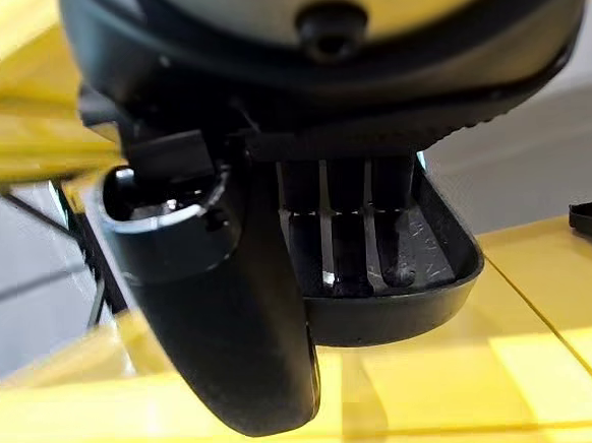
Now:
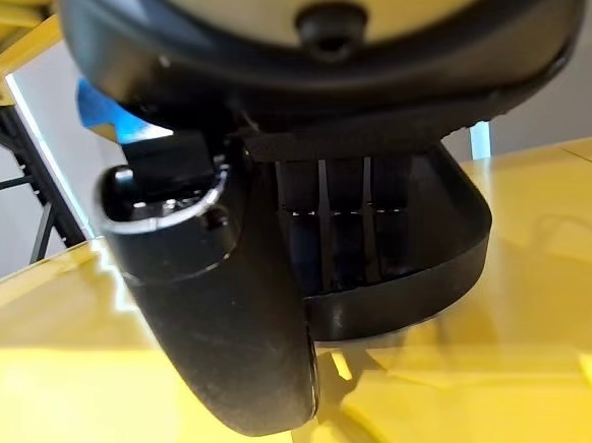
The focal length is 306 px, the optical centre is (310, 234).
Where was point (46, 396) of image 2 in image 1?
hidden
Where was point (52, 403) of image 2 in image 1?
hidden
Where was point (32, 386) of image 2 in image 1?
hidden
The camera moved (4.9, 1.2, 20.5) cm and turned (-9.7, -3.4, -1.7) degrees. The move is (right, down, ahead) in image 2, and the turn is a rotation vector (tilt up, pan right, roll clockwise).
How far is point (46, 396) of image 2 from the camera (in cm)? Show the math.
Match in image 1: hidden, so can't triangulate
Depth ≈ 17.3 cm
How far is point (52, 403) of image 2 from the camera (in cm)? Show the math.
Match in image 1: hidden, so can't triangulate
Depth ≈ 16.5 cm
